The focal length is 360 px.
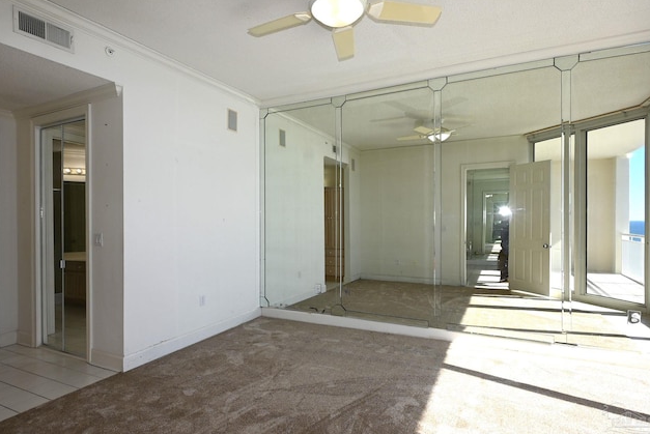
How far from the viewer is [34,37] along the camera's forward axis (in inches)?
101

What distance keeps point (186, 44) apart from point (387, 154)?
267 centimetres

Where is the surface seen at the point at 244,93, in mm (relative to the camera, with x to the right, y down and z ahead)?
(-1021, -1558, 4578)

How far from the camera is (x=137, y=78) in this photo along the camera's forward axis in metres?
3.31

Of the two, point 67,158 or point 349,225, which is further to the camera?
point 349,225

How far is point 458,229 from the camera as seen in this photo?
170 inches

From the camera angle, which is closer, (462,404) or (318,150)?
(462,404)

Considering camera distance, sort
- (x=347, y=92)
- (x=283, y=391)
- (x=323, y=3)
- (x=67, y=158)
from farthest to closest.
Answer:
(x=347, y=92) > (x=67, y=158) > (x=283, y=391) > (x=323, y=3)

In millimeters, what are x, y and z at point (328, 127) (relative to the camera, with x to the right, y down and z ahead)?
(43, -1196, 4856)

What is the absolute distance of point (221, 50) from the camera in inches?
134

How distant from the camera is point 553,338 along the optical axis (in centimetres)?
358

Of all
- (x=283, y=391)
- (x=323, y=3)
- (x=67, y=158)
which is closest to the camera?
(x=323, y=3)

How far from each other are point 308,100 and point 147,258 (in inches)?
108

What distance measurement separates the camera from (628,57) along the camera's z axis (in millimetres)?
3348

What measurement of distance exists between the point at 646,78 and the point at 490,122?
1425mm

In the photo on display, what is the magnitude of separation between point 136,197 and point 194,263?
96 cm

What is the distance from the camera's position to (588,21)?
2.90m

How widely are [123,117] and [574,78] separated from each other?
4.29m

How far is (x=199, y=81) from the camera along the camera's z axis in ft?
13.0

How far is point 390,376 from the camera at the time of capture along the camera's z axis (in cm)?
305

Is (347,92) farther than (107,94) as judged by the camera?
Yes

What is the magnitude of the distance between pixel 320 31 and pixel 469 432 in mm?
3161

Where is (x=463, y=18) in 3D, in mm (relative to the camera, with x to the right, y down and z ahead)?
(1100, -1576, 2855)
